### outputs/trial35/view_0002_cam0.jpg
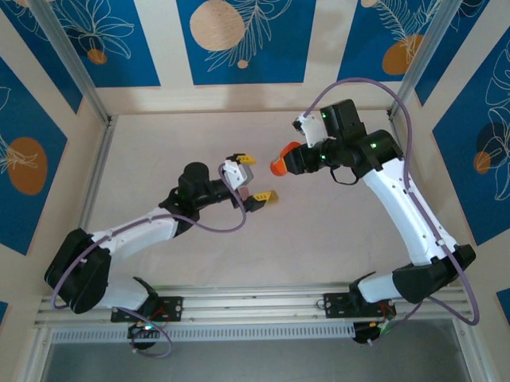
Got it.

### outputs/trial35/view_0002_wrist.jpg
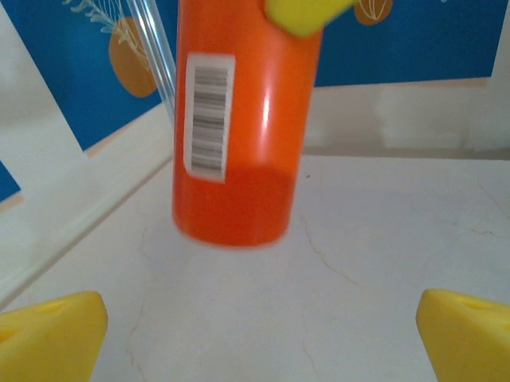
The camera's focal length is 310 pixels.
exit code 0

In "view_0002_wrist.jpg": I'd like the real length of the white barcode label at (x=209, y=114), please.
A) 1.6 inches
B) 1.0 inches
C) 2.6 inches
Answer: A
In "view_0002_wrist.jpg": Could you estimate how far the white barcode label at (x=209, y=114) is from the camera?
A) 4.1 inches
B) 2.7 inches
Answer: A
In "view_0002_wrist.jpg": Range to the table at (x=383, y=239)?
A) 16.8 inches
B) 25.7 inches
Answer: A
